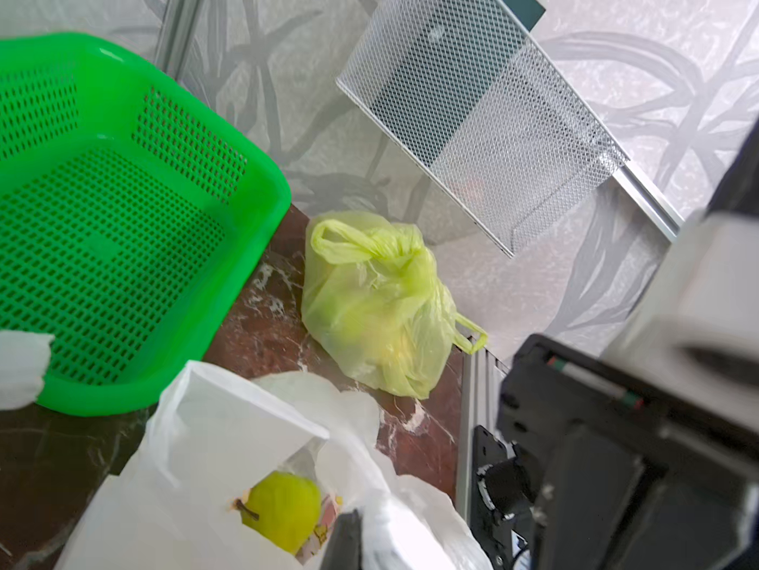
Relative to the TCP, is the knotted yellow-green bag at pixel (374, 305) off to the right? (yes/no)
yes

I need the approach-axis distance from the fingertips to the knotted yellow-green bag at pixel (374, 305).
36 cm more.

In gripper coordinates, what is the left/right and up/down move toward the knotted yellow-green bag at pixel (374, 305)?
Move 2 cm right and 10 cm down.

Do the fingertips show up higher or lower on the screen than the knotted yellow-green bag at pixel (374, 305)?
The fingertips are lower in the image.

